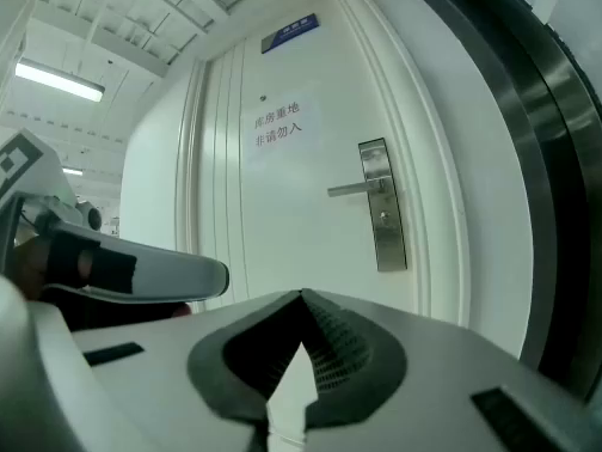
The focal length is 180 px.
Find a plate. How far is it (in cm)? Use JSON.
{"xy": [382, 205], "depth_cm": 41.0}
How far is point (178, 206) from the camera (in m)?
0.76
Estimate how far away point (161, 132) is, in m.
0.99
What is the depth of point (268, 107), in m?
0.62
